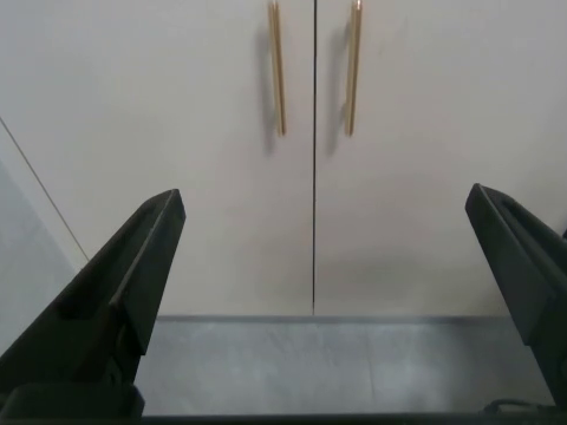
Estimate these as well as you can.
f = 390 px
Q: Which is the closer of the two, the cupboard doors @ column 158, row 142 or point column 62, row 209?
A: The cupboard doors @ column 158, row 142
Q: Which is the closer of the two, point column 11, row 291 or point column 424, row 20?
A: Point column 424, row 20
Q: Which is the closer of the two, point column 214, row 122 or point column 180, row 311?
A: Point column 214, row 122
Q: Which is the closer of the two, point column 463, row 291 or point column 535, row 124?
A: Point column 535, row 124
